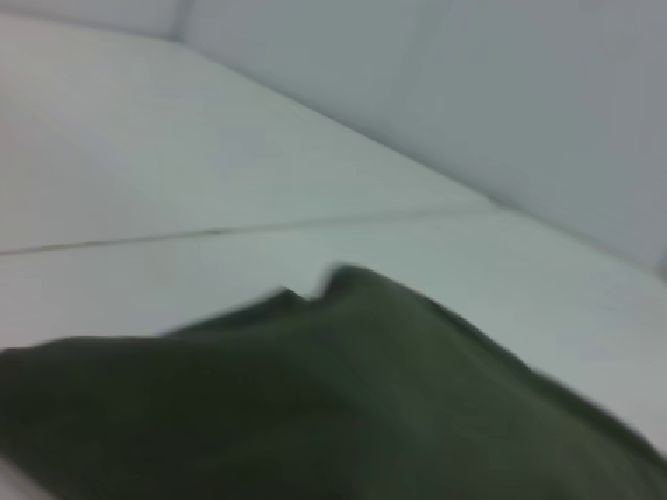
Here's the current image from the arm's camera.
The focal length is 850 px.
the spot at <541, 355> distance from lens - 55.8 cm
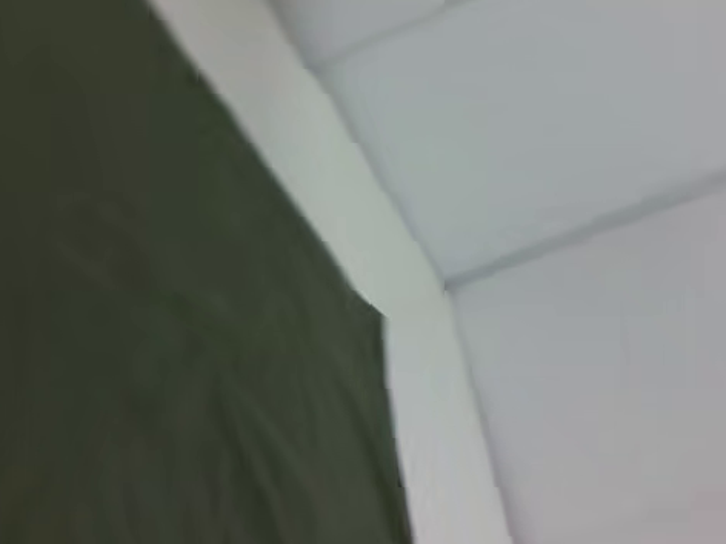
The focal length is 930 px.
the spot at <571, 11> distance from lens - 84.9 cm
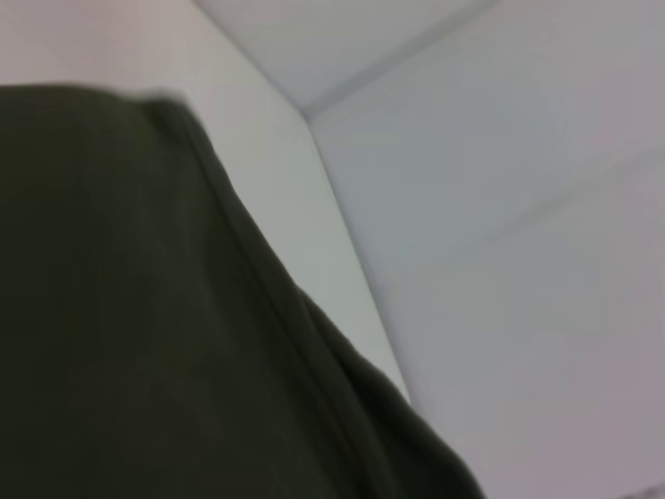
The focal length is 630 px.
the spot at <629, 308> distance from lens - 69.2 cm
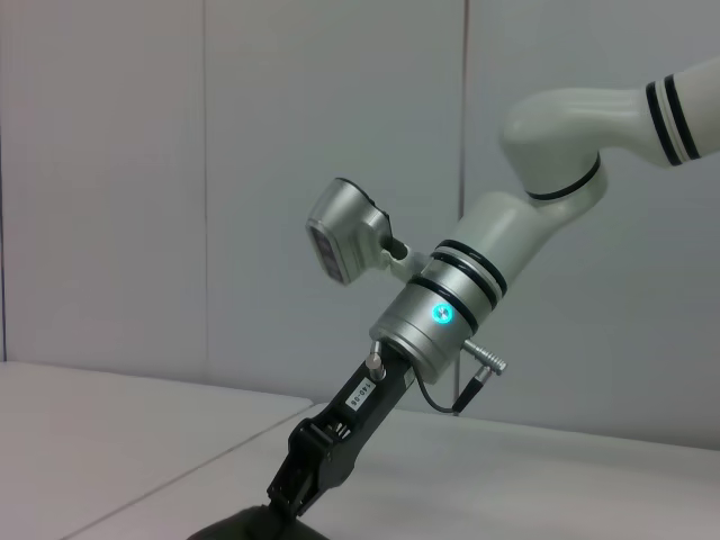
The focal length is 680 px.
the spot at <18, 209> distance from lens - 101.1 cm
